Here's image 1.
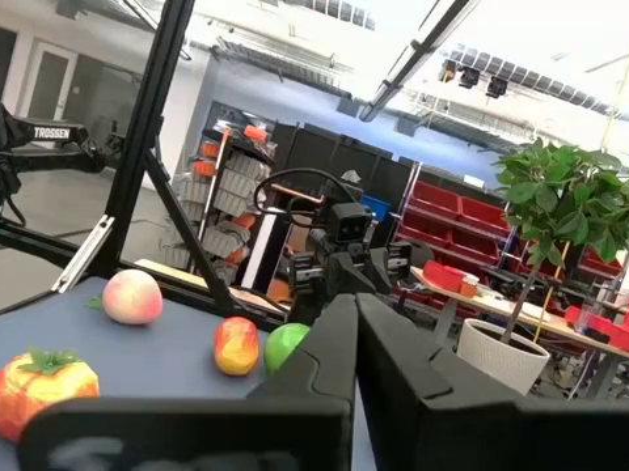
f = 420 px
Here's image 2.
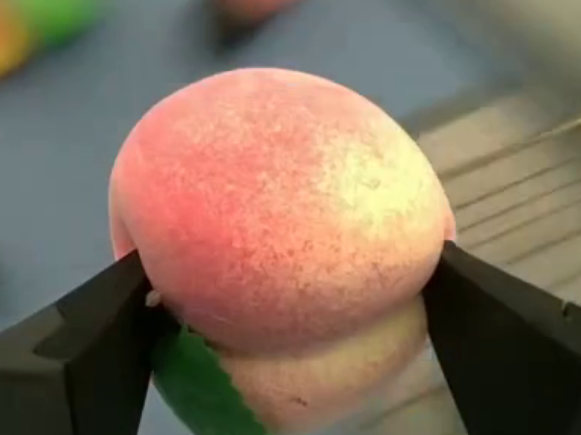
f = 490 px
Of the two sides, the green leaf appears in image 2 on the left.
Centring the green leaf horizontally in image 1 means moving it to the left.
